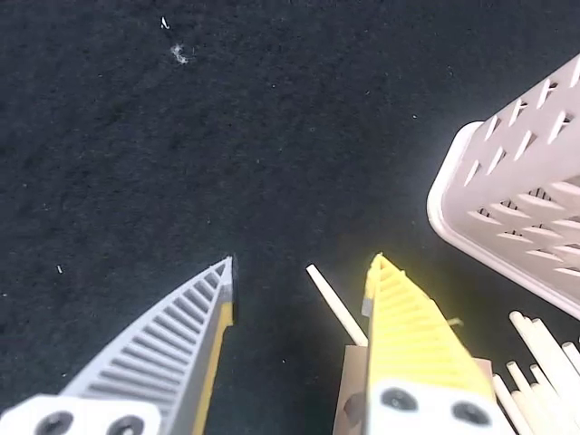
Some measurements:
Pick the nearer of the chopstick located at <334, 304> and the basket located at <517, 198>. The basket
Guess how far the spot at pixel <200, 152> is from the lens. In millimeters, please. 198 mm
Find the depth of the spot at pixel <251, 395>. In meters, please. 0.177 m
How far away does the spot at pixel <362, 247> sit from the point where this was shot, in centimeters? 20.1 cm
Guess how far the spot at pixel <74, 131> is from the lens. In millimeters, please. 191 mm
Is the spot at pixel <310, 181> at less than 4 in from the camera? No
